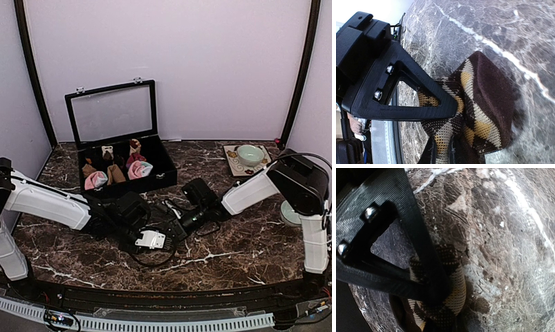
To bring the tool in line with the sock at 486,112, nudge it right.
